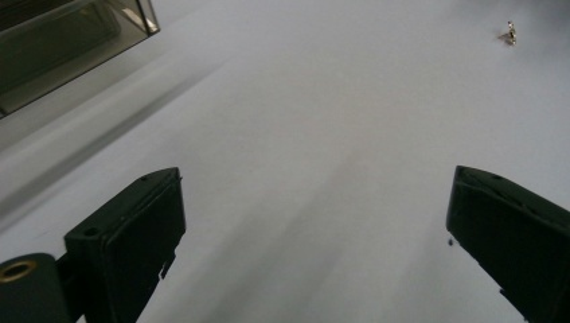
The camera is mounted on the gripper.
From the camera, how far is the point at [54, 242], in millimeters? 128 millimeters
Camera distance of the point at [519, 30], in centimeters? 22.8 centimeters
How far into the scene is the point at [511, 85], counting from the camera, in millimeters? 195 millimeters
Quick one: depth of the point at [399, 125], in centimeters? 17.2 centimeters
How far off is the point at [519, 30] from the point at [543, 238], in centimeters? 24.2 centimeters
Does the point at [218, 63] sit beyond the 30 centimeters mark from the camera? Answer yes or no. no
